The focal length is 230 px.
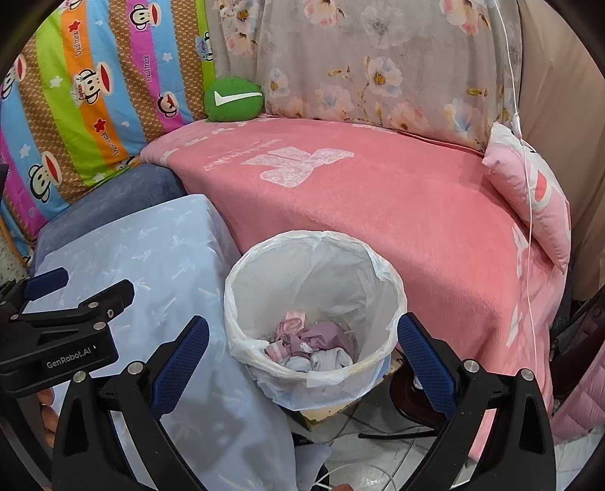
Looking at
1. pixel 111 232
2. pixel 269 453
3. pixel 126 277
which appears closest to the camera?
pixel 269 453

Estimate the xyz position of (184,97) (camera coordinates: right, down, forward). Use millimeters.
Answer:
(-654, -854, 941)

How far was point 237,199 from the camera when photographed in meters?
0.526

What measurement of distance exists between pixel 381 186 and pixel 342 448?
925 millimetres

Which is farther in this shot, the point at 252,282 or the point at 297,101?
the point at 297,101

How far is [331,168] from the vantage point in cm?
53.7

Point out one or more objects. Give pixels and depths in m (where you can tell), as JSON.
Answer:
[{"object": "pink blanket", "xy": [397, 211], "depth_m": 0.396}, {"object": "lined waste bin", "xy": [314, 320], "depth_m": 0.486}, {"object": "pale blue palm-print cushion", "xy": [151, 272], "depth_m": 0.357}, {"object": "thin white cord", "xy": [530, 211]}, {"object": "thin plastic liner", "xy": [264, 362], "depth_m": 0.230}, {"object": "crumpled trash", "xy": [310, 345], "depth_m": 0.415}]

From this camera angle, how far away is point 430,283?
0.312m

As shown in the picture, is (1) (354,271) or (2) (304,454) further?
(1) (354,271)

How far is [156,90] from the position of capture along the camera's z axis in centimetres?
77.3

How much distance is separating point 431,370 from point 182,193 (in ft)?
3.229

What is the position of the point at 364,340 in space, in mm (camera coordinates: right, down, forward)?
(110, 159, 401)

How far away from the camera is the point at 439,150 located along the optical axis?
2.146 ft

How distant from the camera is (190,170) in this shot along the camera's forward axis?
64.4 centimetres

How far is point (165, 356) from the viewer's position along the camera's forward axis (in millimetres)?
74

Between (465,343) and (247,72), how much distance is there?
1.524m

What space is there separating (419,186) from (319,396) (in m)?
0.457

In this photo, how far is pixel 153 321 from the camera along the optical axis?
0.282m
